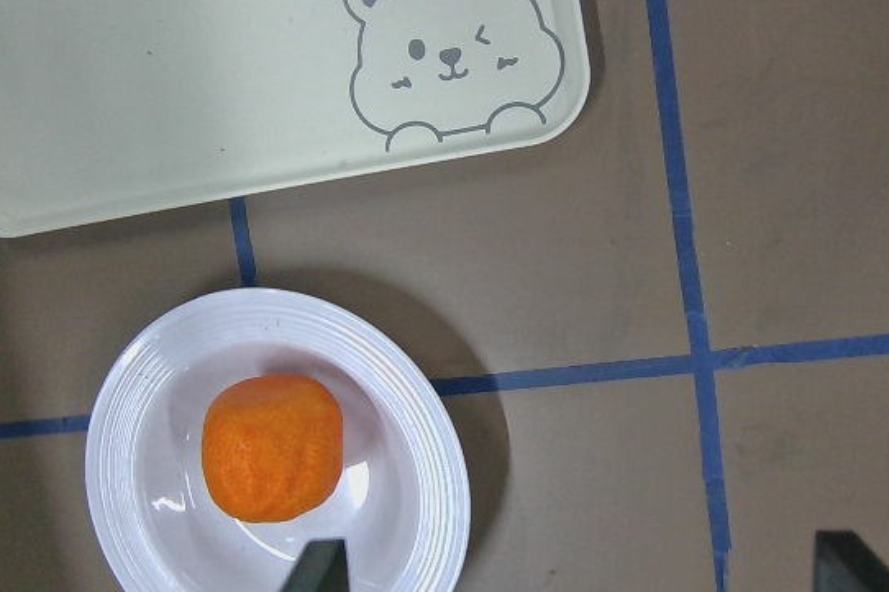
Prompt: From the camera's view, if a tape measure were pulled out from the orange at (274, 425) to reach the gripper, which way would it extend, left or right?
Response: right

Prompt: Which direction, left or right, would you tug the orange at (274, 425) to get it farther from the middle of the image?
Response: left

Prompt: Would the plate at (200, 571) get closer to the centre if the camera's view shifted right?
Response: no

